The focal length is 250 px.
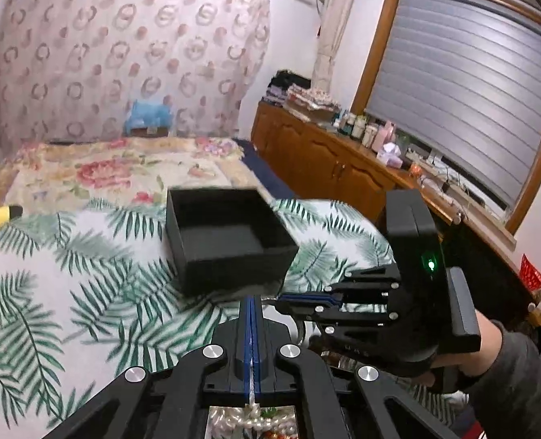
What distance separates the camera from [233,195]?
1.136 ft

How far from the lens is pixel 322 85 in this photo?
195.1cm

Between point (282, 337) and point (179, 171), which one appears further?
point (179, 171)

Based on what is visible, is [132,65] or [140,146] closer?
[140,146]

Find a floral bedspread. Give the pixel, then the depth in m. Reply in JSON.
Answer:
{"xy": [109, 166], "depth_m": 0.952}

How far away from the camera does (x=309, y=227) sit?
1.411 ft

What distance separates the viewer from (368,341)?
0.153 metres

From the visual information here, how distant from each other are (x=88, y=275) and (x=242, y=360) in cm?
24.3

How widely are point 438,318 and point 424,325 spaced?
1.3 centimetres

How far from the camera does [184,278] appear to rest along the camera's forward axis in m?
0.229

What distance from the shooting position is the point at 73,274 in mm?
208

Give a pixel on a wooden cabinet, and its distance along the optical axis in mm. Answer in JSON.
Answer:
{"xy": [331, 158], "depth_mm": 1588}

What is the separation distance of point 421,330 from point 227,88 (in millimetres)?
2225

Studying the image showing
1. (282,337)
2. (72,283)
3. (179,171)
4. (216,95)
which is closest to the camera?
(282,337)

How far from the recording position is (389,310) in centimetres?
17.0

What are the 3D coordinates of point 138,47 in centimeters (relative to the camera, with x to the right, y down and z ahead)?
(-95.6, -135.9, 136.6)

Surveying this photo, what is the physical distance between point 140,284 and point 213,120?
2078 millimetres

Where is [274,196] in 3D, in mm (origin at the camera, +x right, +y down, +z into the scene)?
(20, -104, 1122)

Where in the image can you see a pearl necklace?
(251,419)

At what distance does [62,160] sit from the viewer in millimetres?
876
